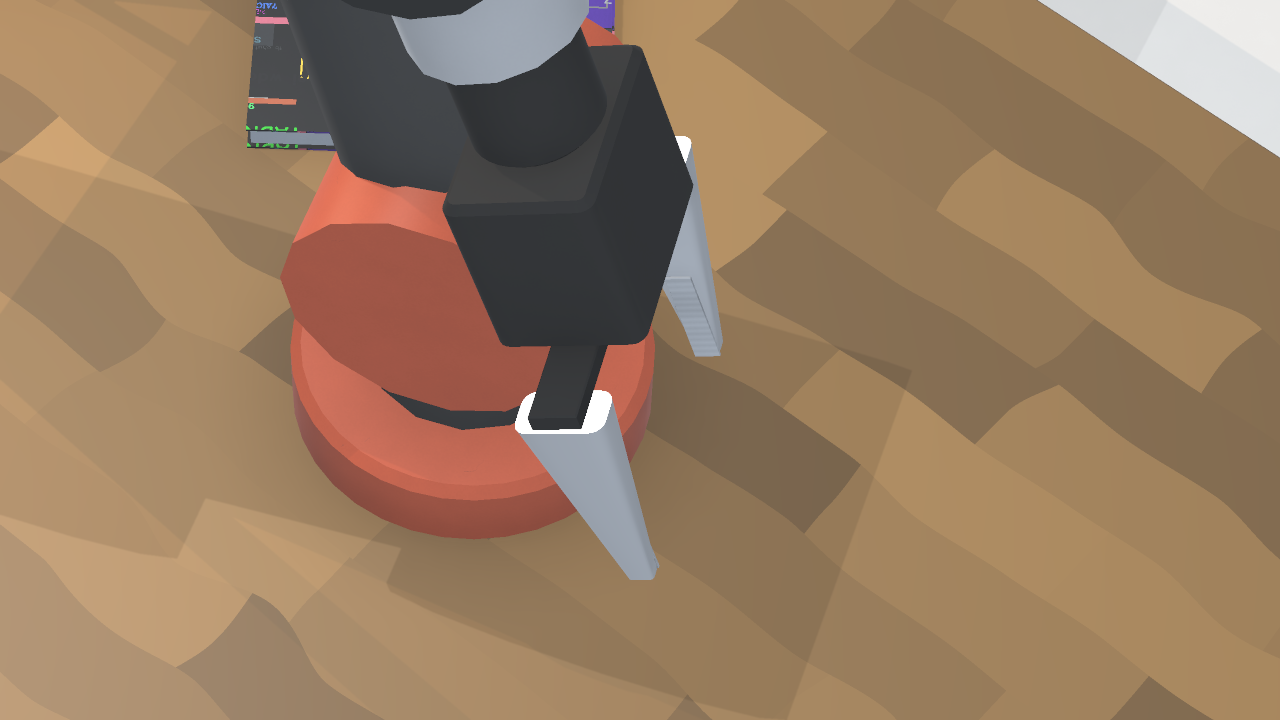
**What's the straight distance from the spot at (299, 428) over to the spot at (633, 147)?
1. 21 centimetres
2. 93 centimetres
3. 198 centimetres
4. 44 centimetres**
4

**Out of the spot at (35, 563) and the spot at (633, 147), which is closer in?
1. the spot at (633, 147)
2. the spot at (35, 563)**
1

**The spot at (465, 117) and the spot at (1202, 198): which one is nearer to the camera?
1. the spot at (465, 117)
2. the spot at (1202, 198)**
1

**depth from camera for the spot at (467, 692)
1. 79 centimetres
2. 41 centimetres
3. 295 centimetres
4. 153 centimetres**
4

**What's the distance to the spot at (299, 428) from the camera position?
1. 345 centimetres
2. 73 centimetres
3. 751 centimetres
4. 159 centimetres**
4

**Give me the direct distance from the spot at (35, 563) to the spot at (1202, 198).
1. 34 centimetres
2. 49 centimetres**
2

